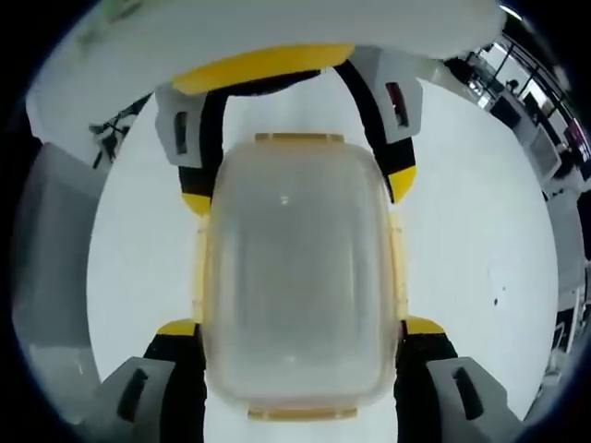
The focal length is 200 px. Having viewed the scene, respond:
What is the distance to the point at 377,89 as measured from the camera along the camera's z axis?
0.200ft

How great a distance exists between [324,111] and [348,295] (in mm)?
232

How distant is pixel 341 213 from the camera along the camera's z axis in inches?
6.04

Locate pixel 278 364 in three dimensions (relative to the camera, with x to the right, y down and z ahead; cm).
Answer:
(-1.4, 10.1, 11.7)

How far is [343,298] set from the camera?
0.444 feet

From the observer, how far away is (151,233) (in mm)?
173

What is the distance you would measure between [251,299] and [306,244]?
0.058m

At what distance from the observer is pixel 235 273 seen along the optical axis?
13.7cm

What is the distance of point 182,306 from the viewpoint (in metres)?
0.152

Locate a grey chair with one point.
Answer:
(51,257)

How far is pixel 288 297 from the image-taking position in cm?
13.6

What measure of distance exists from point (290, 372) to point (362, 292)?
8.2 cm

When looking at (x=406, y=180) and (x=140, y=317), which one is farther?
(x=140, y=317)

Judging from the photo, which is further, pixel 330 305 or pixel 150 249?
pixel 150 249

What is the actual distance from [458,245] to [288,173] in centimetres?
21.4

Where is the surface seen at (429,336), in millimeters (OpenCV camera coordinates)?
(65, 54, 69)

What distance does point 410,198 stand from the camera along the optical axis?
19.4 centimetres

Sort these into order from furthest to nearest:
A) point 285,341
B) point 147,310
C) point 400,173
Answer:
point 147,310 > point 285,341 > point 400,173
